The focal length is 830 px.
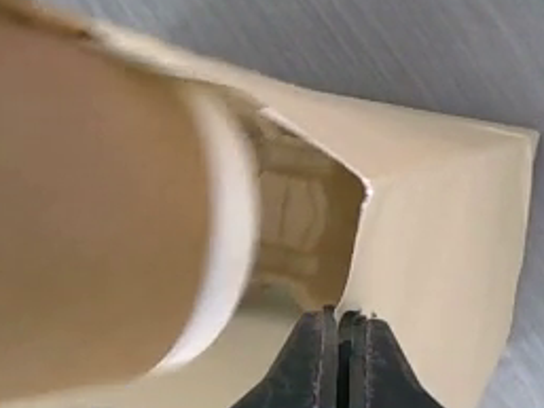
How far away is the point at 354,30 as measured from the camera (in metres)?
0.411

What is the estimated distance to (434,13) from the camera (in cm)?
39.6

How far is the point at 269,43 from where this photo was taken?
427mm

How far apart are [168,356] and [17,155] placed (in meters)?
0.052

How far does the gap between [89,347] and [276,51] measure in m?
0.305

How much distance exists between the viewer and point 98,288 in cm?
13.6

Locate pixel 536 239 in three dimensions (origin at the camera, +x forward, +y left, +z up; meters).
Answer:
(0.390, -0.128, -0.017)

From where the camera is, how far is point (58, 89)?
0.134 meters

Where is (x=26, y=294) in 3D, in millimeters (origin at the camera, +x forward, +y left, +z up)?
(127, 36, -14)

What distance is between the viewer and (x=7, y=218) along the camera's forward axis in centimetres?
12.2

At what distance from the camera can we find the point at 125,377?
0.508 feet

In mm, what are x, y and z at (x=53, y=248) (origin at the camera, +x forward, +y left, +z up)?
(128, 32, -7)

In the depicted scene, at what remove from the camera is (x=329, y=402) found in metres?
0.099

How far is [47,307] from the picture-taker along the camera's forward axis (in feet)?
0.427
